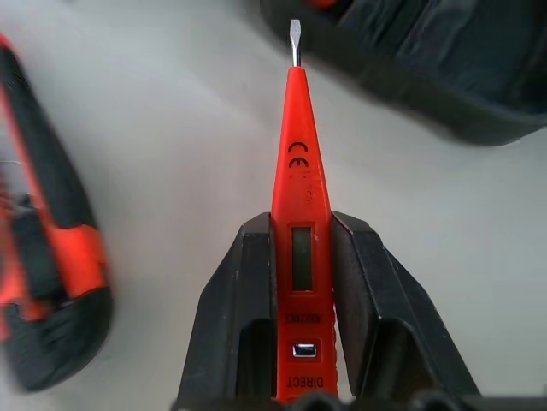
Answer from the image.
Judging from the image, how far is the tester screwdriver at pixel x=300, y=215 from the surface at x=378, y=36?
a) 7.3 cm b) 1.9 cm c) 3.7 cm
a) 7.3 cm
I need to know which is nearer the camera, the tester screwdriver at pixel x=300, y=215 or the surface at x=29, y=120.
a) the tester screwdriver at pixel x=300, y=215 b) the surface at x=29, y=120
a) the tester screwdriver at pixel x=300, y=215
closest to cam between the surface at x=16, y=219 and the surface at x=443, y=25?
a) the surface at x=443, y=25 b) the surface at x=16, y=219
b) the surface at x=16, y=219
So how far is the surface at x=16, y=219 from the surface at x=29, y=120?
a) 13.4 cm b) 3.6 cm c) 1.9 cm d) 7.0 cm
b) 3.6 cm
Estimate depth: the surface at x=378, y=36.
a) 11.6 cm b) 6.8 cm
a) 11.6 cm
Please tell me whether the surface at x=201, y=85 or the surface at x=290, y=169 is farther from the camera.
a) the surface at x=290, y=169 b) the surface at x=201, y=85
b) the surface at x=201, y=85
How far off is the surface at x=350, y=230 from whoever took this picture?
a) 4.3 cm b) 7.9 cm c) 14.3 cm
b) 7.9 cm
